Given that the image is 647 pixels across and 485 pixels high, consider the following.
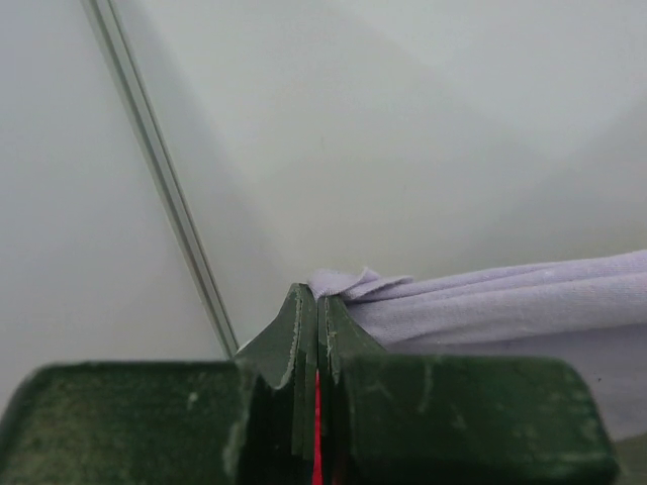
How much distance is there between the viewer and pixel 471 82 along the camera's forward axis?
0.577m

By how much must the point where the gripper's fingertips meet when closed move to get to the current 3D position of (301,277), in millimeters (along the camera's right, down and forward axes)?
(-41, 46, 627)

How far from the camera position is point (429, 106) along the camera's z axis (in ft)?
1.959

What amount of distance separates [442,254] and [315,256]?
234 mm

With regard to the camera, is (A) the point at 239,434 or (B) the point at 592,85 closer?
(A) the point at 239,434

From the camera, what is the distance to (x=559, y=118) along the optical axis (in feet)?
1.954

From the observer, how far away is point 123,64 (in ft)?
1.831

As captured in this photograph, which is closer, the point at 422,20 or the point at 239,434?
the point at 239,434

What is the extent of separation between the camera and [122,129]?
57.0 cm

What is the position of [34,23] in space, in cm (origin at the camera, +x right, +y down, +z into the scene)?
(-31.8, -24.3, 43.2)

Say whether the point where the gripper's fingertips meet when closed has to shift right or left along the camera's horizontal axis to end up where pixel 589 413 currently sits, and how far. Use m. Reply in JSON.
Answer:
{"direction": "right", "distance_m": 0.025}

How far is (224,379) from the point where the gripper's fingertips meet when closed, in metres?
0.117

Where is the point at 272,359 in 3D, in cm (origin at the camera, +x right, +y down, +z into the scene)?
(-1.0, 2.3, 7.9)

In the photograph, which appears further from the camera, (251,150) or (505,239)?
(505,239)

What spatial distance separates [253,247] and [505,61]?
509 mm

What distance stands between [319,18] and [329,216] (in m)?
0.308

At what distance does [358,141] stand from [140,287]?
1.304 feet

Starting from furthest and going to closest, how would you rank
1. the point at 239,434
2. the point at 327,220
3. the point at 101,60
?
1. the point at 327,220
2. the point at 101,60
3. the point at 239,434

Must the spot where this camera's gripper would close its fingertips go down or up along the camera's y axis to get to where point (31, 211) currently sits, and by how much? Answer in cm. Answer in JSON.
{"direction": "up", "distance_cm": 5.2}

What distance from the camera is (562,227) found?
69.3cm

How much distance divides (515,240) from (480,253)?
62mm

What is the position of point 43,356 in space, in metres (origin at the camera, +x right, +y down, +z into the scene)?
(-0.286, 0.114, 0.399)

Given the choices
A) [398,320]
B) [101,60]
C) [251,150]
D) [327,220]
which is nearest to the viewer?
[398,320]

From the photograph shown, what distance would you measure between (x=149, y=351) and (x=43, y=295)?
0.686 ft

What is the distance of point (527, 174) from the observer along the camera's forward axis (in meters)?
0.643

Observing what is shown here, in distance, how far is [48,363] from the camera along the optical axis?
0.404 metres

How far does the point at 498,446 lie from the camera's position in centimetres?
3.0
